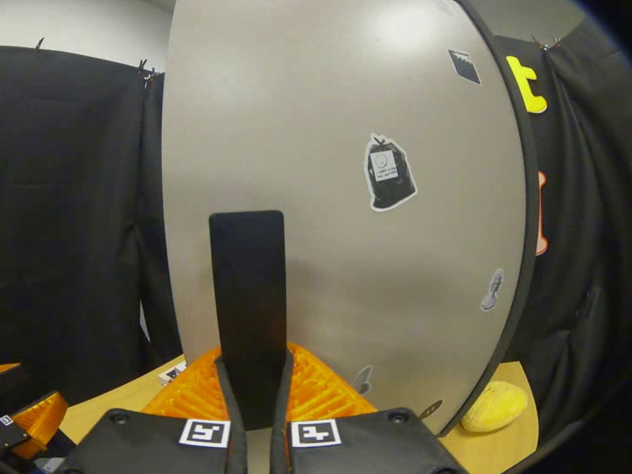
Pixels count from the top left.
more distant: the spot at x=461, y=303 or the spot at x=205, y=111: spot at x=461, y=303
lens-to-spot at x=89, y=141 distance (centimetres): 55
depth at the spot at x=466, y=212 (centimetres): 15
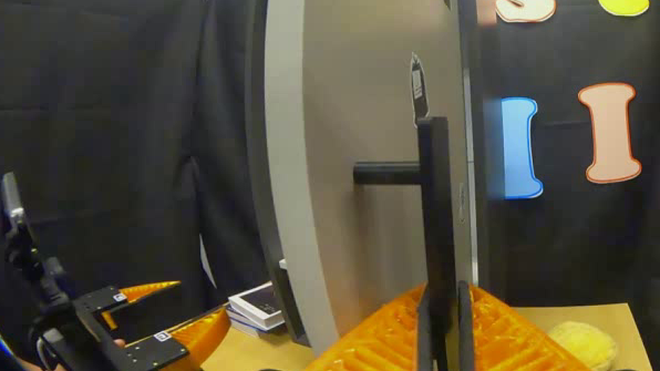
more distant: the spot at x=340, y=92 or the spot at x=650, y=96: spot at x=650, y=96
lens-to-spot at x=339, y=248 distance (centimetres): 13
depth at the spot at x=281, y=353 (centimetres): 70
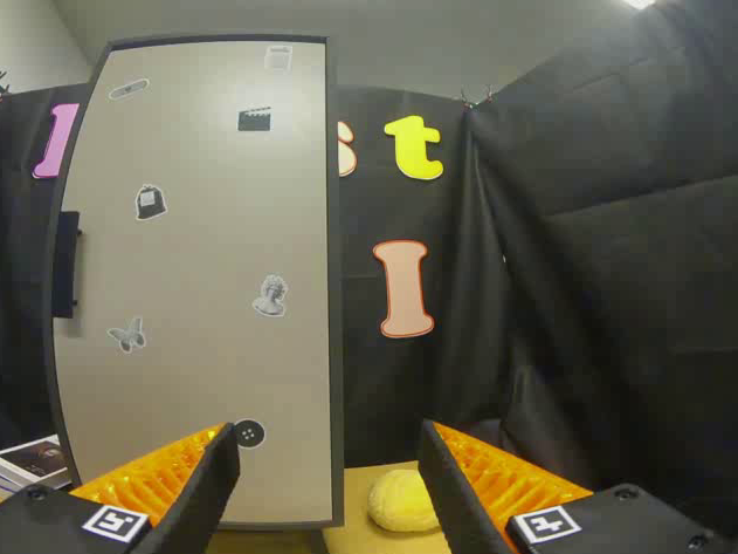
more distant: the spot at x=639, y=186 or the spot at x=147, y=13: spot at x=147, y=13
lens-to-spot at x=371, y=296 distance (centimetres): 110
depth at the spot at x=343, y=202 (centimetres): 113
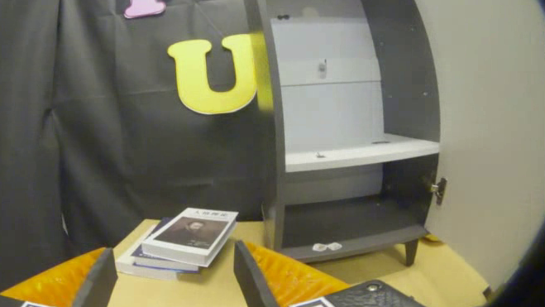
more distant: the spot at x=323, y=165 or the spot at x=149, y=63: spot at x=149, y=63
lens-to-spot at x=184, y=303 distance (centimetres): 19
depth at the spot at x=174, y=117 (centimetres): 34
